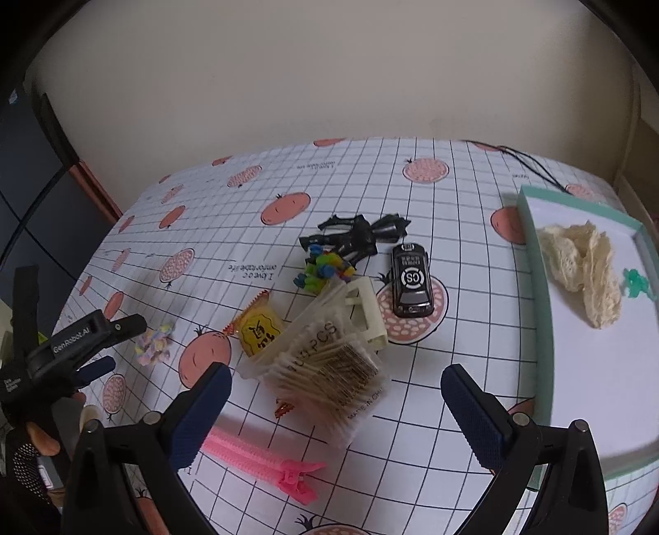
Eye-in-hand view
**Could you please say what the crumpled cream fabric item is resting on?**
A white tray with a green rim

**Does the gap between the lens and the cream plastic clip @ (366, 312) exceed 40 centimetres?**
No

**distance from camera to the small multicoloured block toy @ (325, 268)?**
Seen from the camera, the small multicoloured block toy @ (325, 268) lies at a depth of 18.9 centimetres.

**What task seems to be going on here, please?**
Sorting small items into a tray

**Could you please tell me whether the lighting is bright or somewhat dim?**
Somewhat dim

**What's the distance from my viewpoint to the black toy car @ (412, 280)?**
The black toy car @ (412, 280) has a depth from the camera of 18.3 centimetres.

